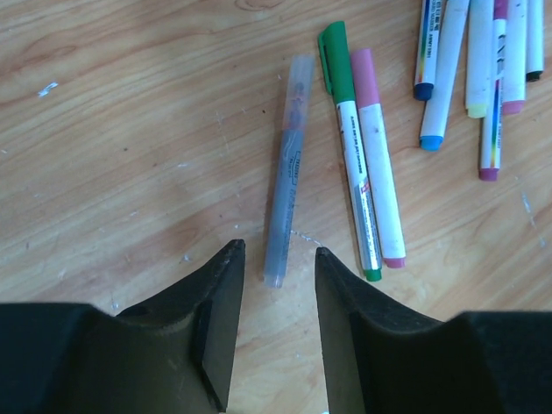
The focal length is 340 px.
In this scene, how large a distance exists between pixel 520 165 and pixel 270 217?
7.02 inches

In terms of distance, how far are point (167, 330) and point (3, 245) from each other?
0.141 metres

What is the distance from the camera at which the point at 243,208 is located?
0.178 metres

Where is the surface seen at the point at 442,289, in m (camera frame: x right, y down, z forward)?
(0.105, 0.052, 0.212)

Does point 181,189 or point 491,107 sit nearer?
point 181,189

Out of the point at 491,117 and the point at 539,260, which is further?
the point at 539,260

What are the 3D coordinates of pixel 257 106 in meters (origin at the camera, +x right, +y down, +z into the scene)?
(-0.010, -0.052, 0.179)

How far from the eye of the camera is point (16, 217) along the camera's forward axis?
0.495 ft

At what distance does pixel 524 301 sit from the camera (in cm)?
23.1

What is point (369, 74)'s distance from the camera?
7.21 inches

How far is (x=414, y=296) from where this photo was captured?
8.14 inches

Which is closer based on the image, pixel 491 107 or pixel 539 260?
pixel 491 107

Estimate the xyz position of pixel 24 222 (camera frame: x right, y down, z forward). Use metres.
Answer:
(-0.112, 0.007, 0.152)

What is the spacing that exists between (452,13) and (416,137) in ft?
0.245

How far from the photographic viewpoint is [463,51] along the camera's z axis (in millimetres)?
212

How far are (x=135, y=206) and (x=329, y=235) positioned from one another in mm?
102

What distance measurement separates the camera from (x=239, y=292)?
0.447 ft

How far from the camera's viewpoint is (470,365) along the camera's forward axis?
33 mm

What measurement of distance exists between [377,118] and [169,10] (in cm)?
11.8

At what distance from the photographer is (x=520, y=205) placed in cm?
22.8

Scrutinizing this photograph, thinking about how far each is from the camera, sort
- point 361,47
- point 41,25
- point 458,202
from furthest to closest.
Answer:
point 458,202, point 361,47, point 41,25

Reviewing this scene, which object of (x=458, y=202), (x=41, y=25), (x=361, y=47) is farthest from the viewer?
(x=458, y=202)

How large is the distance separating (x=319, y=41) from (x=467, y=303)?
7.28 inches
